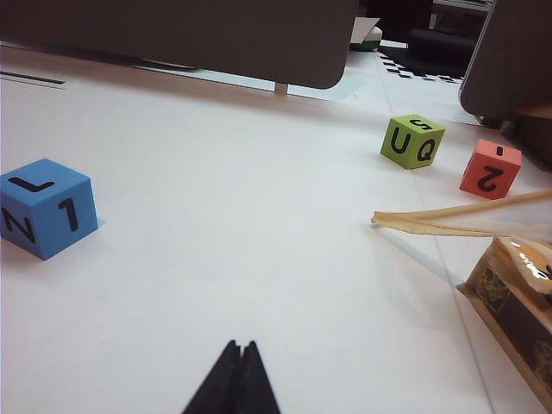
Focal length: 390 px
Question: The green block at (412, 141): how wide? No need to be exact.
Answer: Around 7 cm, I'd say.

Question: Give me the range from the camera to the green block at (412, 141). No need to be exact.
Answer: I'd say 49 cm.

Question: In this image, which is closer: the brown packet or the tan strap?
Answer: The brown packet is closer.

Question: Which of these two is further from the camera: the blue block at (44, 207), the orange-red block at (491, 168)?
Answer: The orange-red block.

